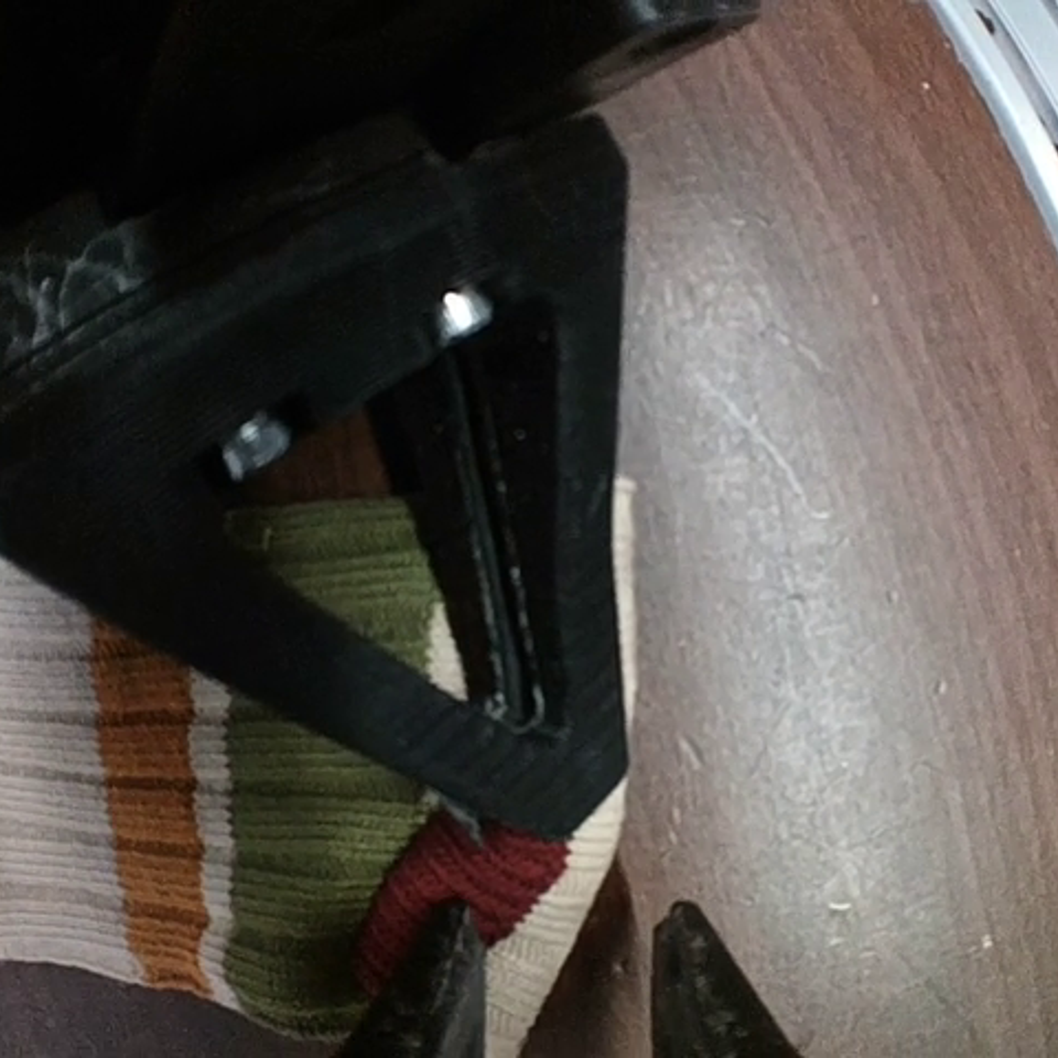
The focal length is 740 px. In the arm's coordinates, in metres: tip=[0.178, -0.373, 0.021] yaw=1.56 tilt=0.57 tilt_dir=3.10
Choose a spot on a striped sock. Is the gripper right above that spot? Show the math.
Striped sock: pixel (58, 794)
Spot straight below the gripper: (566, 924)
Offset right in the image: about -0.083 m
Offset up in the image: about 0.014 m
Image right, in the arm's axes = (cos(yaw), sin(yaw)) = (cos(1.56), sin(1.56)) = (0.011, 1.000)
Image up, in the arm's axes = (-sin(yaw), cos(yaw)) = (-1.000, 0.011)
Move = offset right * image right + offset up * image up = -0.083 * (0.011, 1.000) + 0.014 * (-1.000, 0.011) = (-0.015, -0.083) m
New position = tip + move = (0.178, -0.373) + (-0.015, -0.083) = (0.163, -0.456) m
Length of the move = sqrt((-0.015)^2 + (-0.083)^2) = 0.084 m
Lined up (within 0.02 m)? 0.084 >= 0.02, so no
